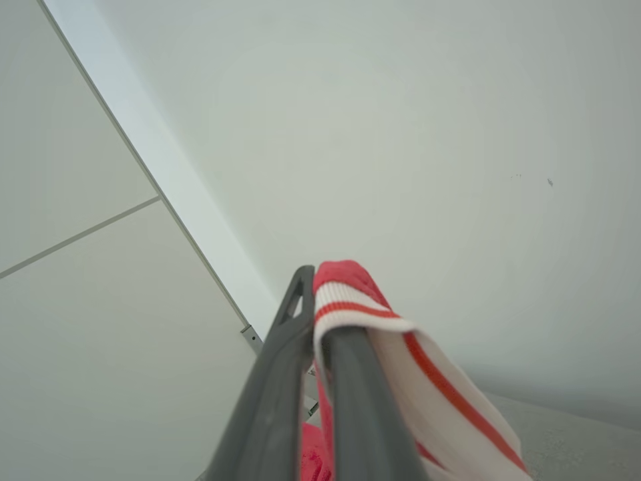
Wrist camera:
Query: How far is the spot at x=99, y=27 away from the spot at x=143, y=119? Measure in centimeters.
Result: 20.6
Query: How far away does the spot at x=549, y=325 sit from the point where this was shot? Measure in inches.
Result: 17.4
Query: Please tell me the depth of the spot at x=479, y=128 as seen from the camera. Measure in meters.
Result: 0.396
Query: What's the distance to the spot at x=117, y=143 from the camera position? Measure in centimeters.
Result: 86.2
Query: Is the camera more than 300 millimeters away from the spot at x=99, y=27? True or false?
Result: true
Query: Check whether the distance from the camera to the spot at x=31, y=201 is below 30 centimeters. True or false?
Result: false
